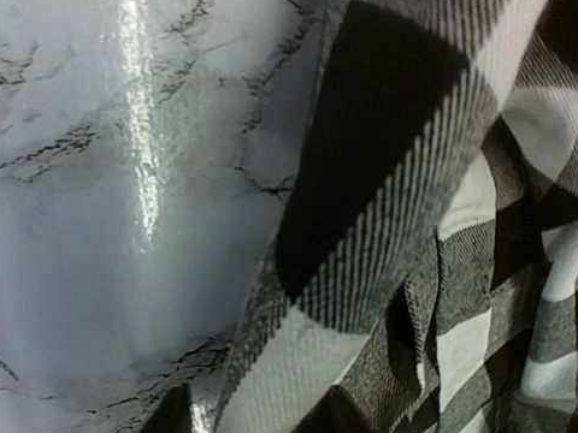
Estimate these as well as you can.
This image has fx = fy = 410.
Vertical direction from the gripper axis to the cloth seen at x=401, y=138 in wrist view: Up
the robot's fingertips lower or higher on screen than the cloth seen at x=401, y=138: Lower
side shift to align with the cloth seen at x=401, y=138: 0.8 inches right
